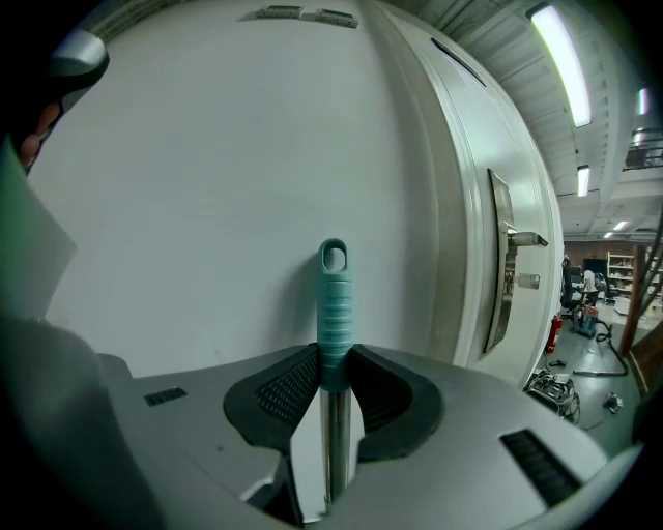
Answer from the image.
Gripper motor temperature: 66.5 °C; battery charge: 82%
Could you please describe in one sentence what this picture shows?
A wide-angle view from a gripper shows a teal-topped metal rod between its dark fingers in front of a white wall, with a white door and a cluttered workspace to the right.
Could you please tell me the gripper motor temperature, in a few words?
66.5 °C
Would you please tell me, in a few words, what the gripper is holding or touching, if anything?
A teal handle with a metal shaft
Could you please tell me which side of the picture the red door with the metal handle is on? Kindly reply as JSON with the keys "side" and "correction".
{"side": "right", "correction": "The door with the metal handle is white, not red."}
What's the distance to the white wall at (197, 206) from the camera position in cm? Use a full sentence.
Along the camera's viewing axis, the white wall at (197, 206) is 9.0 cm out.
